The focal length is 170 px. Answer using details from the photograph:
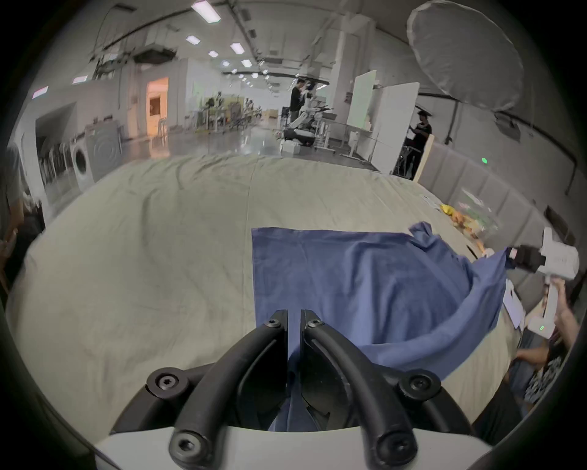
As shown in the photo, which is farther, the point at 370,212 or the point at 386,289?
the point at 370,212

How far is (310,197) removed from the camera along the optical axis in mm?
514

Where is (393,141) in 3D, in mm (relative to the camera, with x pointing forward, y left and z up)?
(2335, -1667, 1579)

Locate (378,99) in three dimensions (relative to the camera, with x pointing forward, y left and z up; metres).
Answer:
(2.678, -1.798, 2.913)

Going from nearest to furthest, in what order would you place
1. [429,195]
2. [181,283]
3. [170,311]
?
[170,311] < [181,283] < [429,195]

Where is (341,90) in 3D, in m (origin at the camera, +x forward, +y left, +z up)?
(4.028, -1.489, 4.485)

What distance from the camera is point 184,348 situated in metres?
0.158

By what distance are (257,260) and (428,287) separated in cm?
36.8

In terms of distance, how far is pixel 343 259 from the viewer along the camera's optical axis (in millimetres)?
325

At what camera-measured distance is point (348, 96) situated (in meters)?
4.131

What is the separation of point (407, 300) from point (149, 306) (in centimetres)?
43.1

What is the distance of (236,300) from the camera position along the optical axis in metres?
0.226

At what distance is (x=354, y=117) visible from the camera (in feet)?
10.873

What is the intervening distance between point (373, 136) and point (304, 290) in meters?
3.869

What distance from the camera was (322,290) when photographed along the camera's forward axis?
26.3cm

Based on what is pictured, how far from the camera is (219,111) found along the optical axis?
448.8 centimetres

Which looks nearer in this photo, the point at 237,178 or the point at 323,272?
the point at 323,272

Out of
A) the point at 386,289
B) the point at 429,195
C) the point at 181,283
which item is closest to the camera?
the point at 181,283

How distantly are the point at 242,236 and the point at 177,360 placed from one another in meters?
0.244

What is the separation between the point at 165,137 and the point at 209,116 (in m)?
1.615

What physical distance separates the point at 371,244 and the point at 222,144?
377.9 cm

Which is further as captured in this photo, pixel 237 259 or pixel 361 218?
pixel 361 218

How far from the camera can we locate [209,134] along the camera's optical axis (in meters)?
4.026
